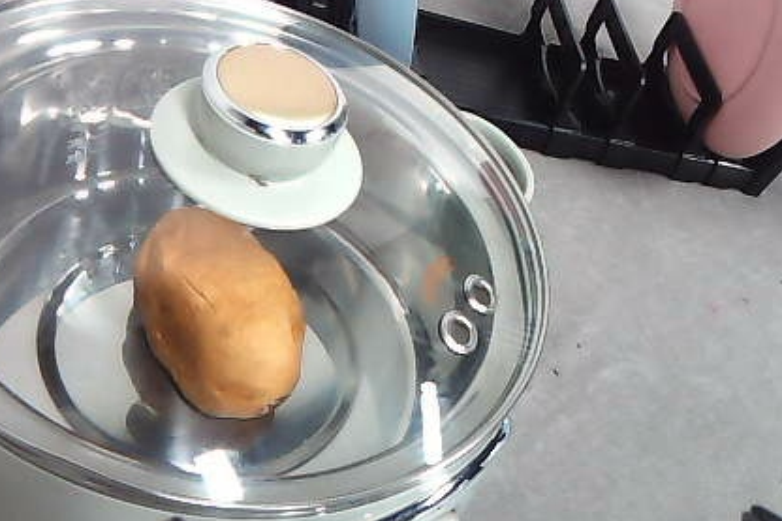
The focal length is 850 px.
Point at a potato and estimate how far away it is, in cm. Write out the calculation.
Pixel: (217, 301)
Edge pixels: (156, 226), (282, 399)
Size in the image = √((282 − 156)² + (399 − 226)²) = 214 px
Actual size ≈ 8.6 cm
Depth = focal length × actual size ÷ size in the image = 850 × 8.6 ÷ 214 = 34.2 cm
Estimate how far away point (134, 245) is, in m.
0.399
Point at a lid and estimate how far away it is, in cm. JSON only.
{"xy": [15, 189], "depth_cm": 34.1}
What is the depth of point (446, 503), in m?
0.302
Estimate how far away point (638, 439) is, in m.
0.516
